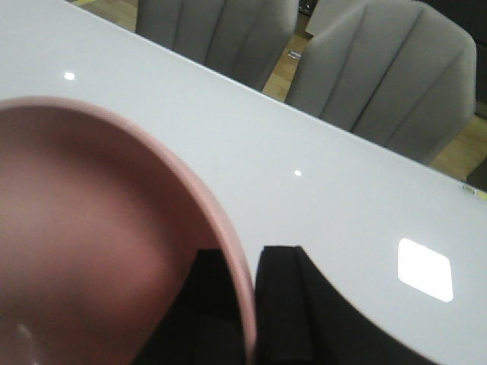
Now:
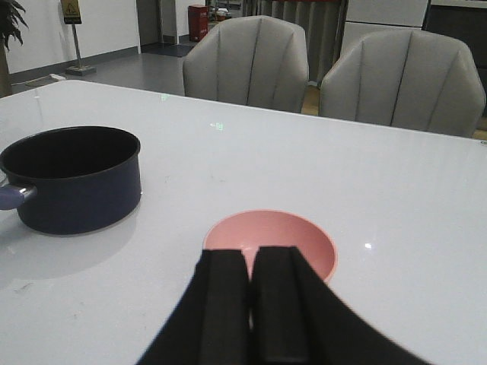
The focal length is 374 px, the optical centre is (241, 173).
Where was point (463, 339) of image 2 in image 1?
out of view
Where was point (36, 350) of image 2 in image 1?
out of view
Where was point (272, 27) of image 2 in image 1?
out of view
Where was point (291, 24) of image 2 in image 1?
out of view
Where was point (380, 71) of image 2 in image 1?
[374, 45]
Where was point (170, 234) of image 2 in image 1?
hidden
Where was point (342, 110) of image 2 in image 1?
[321, 82]
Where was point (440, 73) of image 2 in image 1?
[436, 68]
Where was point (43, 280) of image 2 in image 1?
out of view
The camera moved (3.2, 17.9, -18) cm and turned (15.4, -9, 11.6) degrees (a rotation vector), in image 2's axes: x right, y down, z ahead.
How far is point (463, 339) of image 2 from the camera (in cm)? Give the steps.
Match in image 1: out of view, so can't triangulate
Estimated depth ≈ 35.5 cm
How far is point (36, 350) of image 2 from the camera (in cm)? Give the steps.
Match in image 1: out of view, so can't triangulate
Estimated depth ≈ 33.0 cm
